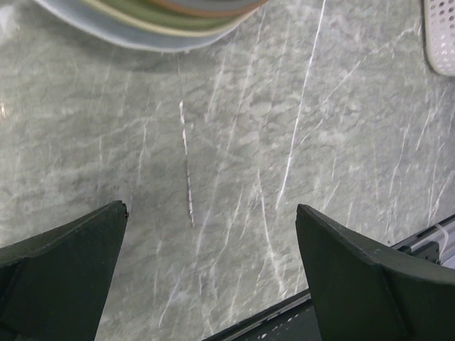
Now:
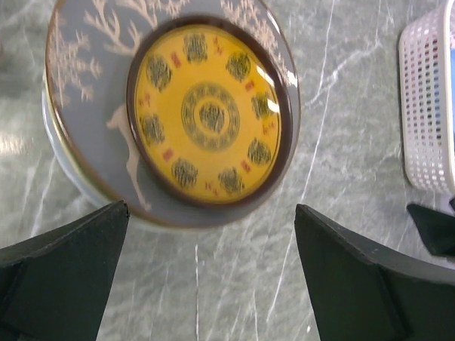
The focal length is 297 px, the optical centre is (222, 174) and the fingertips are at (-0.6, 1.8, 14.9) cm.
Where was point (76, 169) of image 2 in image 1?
out of view
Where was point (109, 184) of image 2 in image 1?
out of view
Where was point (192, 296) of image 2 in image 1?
[180, 166]
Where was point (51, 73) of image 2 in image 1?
out of view
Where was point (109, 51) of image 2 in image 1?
out of view
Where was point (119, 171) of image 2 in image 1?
out of view
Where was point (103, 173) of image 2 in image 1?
out of view
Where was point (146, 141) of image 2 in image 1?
out of view
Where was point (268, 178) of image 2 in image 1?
out of view
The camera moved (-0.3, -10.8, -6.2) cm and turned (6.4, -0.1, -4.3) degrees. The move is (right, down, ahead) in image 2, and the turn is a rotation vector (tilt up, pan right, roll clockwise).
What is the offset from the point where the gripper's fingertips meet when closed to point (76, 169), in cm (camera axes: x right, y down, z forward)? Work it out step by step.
Same point in image 1: out of view, so can't triangulate
Depth by eye ≈ 18.6 cm
Right of the camera = (x - centre x) × depth / focal length = (76 - 222) × 18.6 / 297 = -9.1 cm
Down from the camera = (y - centre y) × depth / focal length = (169 - 174) × 18.6 / 297 = -0.3 cm
Offset = (right, down, depth) - fingertips = (-9.1, -0.3, 18.6) - (-0.6, 1.8, 14.9) = (-8.5, -2.1, 3.7) cm
Between the fingers? no
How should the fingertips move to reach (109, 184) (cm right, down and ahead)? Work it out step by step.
Same point in image 1: out of view, so can't triangulate
Depth by eye ≈ 18.3 cm
Right of the camera = (x - centre x) × depth / focal length = (109 - 222) × 18.3 / 297 = -7.0 cm
Down from the camera = (y - centre y) × depth / focal length = (184 - 174) × 18.3 / 297 = 0.6 cm
Offset = (right, down, depth) - fingertips = (-7.0, 0.6, 18.3) - (-0.6, 1.8, 14.9) = (-6.4, -1.2, 3.4) cm
Between the fingers? no
